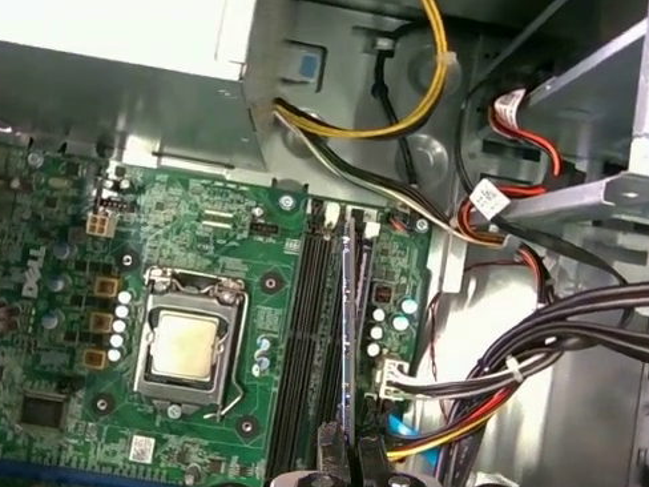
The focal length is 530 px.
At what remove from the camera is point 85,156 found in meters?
0.28

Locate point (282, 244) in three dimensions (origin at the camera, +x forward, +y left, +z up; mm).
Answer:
(278, 22, 0)

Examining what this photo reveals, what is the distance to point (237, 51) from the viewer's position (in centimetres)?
13.6

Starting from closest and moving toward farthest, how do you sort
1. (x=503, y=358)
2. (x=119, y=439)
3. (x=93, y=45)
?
(x=93, y=45)
(x=503, y=358)
(x=119, y=439)

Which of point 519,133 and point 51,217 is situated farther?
point 51,217

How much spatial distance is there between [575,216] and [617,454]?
0.19m

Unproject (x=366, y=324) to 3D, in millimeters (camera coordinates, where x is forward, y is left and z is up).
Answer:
(271, -21, -41)

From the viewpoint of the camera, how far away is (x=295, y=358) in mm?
271

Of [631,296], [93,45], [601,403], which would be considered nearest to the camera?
[93,45]

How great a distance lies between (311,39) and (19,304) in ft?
0.69

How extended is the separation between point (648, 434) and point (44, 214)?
355 millimetres

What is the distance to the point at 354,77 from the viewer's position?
0.965 feet

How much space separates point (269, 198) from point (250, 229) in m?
0.02

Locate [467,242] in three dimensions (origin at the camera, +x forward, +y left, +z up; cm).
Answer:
(29.5, -8.0, 0.0)

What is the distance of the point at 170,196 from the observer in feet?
0.90

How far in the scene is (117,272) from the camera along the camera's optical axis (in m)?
0.27

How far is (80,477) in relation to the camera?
0.26 metres

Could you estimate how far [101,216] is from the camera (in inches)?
10.39

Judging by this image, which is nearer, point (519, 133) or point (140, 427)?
point (519, 133)

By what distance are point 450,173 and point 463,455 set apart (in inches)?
5.82

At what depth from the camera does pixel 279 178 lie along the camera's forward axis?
11.38 inches

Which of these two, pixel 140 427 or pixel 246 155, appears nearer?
pixel 246 155

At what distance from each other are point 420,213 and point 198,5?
0.558ft
